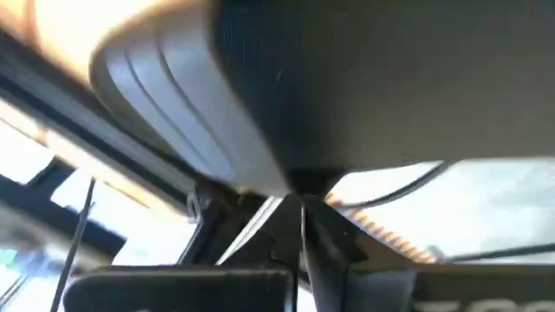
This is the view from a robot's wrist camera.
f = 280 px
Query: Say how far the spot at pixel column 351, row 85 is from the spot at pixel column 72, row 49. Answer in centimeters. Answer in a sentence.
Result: The spot at pixel column 351, row 85 and the spot at pixel column 72, row 49 are 19.1 centimeters apart.
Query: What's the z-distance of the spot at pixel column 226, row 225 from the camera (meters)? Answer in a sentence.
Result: Seen from the camera, the spot at pixel column 226, row 225 lies at a depth of 0.247 meters.
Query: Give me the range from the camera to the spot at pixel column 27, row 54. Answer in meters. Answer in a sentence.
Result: In camera coordinates, the spot at pixel column 27, row 54 has a depth of 0.203 meters.
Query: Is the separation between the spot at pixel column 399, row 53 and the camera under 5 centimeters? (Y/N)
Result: N.
